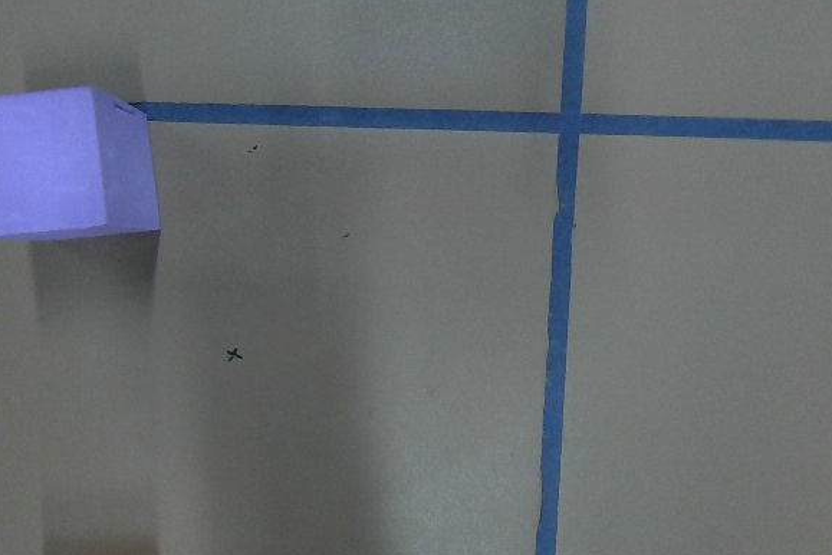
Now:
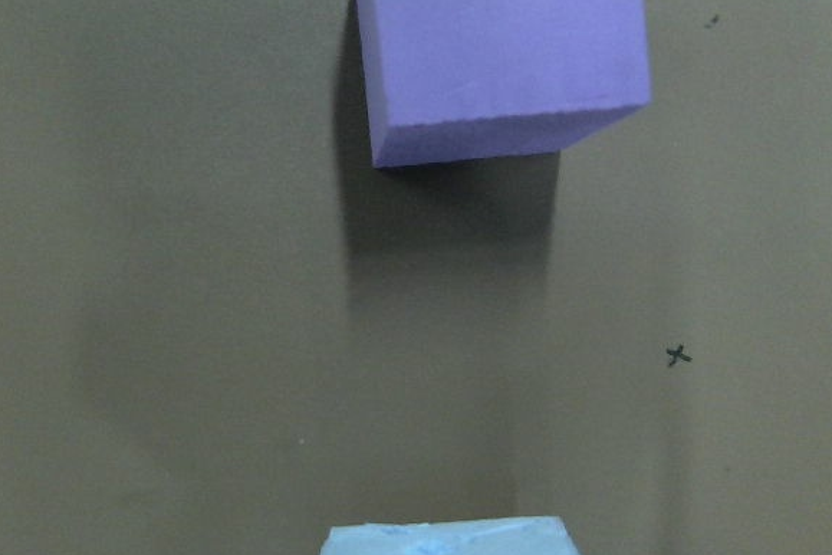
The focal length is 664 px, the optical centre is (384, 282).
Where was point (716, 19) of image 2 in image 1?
[255, 147]
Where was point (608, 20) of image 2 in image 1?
[83, 182]
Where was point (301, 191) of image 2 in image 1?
[9, 254]
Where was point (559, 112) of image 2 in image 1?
[61, 229]
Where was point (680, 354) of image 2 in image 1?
[235, 353]
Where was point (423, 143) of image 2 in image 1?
[27, 237]
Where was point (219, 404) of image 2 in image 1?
out of view
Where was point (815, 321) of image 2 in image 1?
[322, 335]
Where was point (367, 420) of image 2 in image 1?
[49, 387]
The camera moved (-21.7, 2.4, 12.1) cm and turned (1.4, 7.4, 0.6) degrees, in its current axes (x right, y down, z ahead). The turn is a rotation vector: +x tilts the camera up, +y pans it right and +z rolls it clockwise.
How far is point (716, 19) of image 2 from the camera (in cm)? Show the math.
In image 1: (255, 147)
Lens distortion: small
Corrected for the turn = (255, 147) rotated by (-1.4, -7.4, -0.6) degrees = (163, 161)
Parallax in x = 163 − 716 = -553 px
Pixels from centre = 163 − 384 = -221 px
Depth = (focal length × move right − pixels from centre × move ahead) ÷ parallax = (664 × (-21.7) − (-221) × 12.1) ÷ (-553) = (-14408.8 − (-2674.1)) ÷ (-553) = -11734.7 ÷ (-553) = 21.2 cm
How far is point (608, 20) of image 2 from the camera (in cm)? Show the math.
In image 1: (83, 182)
Lens distortion: small
Corrected for the turn = (83, 182) rotated by (-1.4, -7.4, -0.6) degrees = (-27, 196)
Parallax in x = -27 − 608 = -635 px
Pixels from centre = -27 − 384 = -411 px
Depth = (focal length × move right − pixels from centre × move ahead) ÷ parallax = (664 × (-21.7) − (-411) × 12.1) ÷ (-635) = (-14408.8 − (-4973.1)) ÷ (-635) = -9435.7 ÷ (-635) = 14.9 cm
